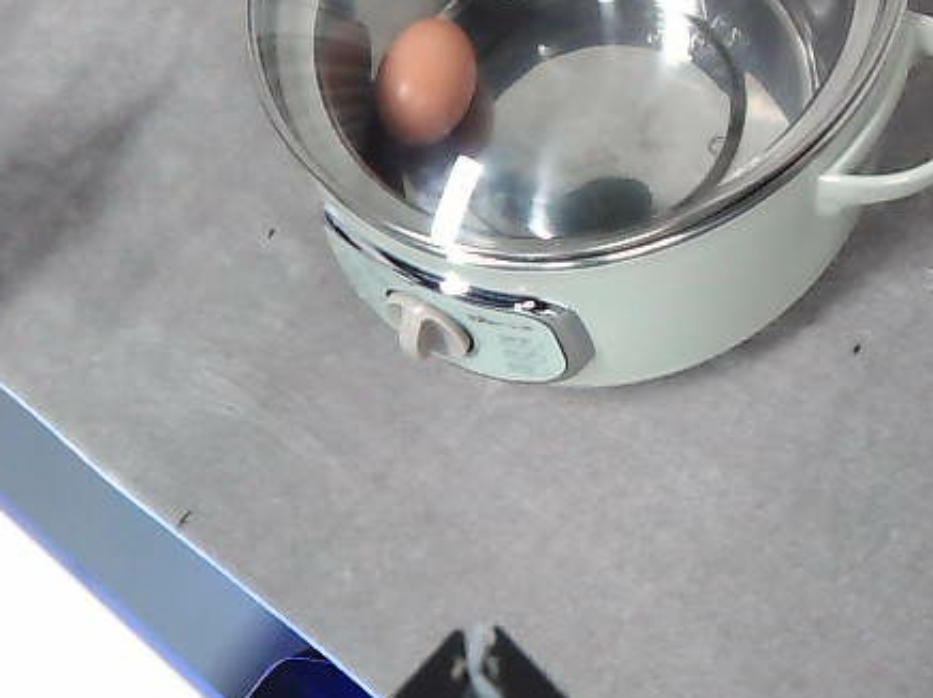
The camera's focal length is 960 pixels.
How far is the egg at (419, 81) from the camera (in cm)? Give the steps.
Physical span ≈ 4.5 cm
Opposite edges: (376, 81), (477, 81)
Span in pixels = 477 − 376 = 101 px
Distance = focal length × physical span ÷ span in pixels = 960 × 4.5 ÷ 101 = 42.8 cm
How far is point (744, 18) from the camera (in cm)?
43.2
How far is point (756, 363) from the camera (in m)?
0.442
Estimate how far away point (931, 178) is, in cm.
32.4
